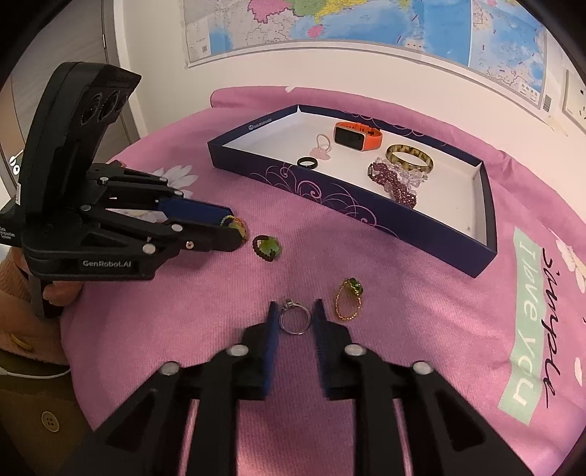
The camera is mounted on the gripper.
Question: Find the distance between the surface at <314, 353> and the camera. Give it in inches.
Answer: I'd estimate 4.5 in.

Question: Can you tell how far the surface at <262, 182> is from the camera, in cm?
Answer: It's 21.6 cm away.

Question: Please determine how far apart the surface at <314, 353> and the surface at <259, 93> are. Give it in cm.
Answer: Just about 53.5 cm.

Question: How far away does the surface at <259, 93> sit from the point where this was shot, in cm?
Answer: That's 42.3 cm.

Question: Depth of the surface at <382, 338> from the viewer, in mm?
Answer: It's about 115 mm away.

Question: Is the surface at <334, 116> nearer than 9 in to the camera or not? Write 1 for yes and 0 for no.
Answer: 0

